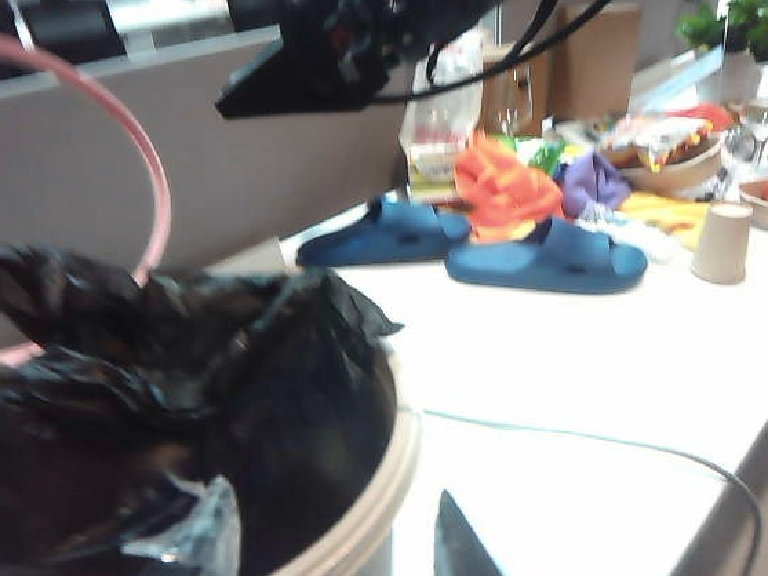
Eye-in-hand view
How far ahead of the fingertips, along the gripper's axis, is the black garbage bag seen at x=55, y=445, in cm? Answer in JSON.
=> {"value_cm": 10.8}
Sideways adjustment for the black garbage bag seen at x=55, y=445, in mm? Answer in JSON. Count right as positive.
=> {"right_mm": -119}
